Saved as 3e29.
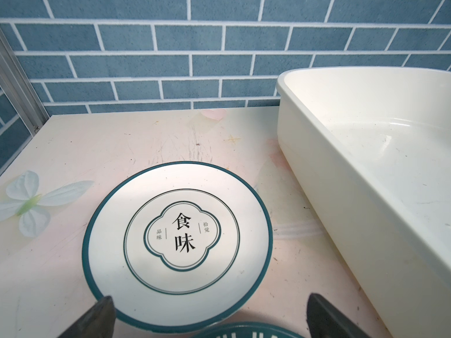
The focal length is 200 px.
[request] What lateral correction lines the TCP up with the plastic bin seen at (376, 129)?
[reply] Right by 29 centimeters.
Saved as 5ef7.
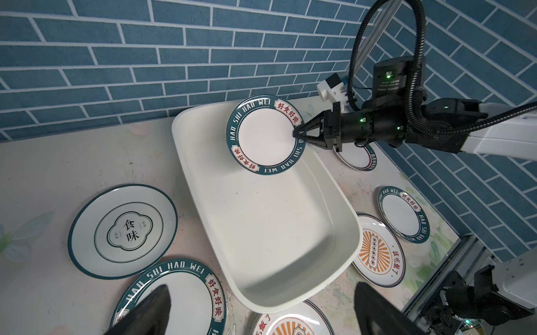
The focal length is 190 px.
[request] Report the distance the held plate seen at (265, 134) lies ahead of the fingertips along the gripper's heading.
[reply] ~36 centimeters.
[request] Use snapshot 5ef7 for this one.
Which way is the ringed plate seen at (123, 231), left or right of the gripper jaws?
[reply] Left.
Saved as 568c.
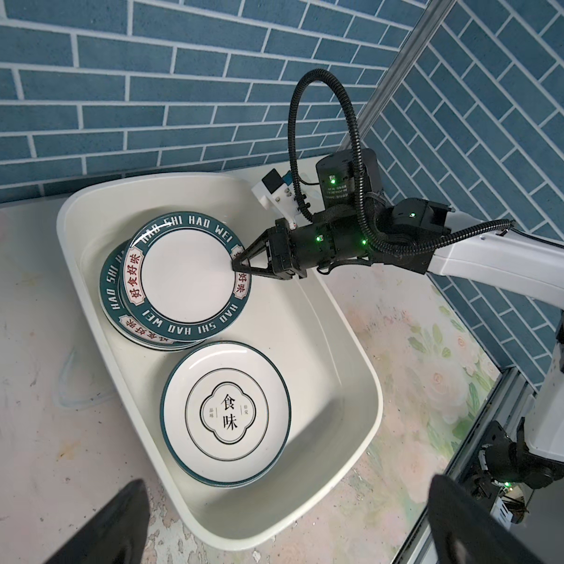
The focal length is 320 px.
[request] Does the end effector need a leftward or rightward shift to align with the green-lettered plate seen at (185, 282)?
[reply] Left.
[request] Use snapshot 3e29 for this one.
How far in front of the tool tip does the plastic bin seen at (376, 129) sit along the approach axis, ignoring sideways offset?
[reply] ~28 centimeters.
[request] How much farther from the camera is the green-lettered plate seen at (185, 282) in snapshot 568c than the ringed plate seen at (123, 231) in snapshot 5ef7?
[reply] 11 centimeters.
